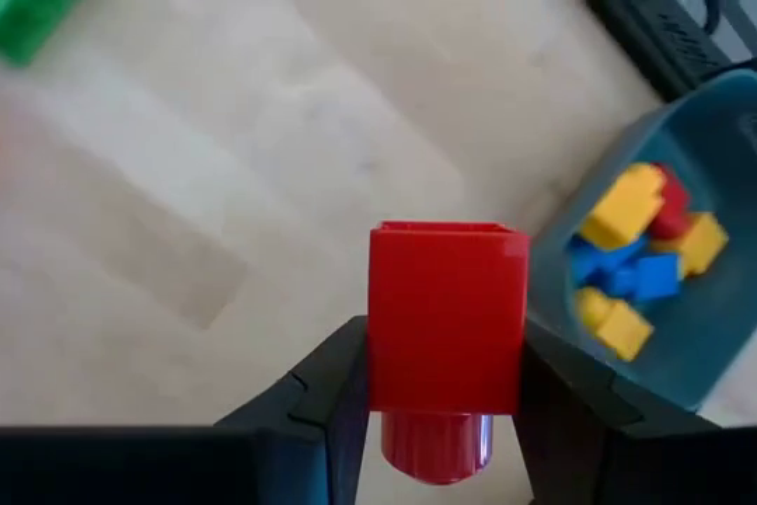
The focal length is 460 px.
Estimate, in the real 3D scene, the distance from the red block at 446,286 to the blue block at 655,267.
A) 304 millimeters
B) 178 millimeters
A)
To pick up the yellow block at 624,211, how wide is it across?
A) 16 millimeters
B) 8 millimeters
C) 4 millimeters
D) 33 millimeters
D)
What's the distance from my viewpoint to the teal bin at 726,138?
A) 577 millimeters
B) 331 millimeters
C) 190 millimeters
B)
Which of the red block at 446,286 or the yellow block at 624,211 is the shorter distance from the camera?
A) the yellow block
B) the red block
B)
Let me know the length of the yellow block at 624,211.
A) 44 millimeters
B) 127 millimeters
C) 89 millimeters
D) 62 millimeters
D)
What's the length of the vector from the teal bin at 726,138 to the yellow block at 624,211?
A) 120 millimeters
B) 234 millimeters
A)
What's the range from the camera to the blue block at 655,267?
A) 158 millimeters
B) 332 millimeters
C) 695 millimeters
B)
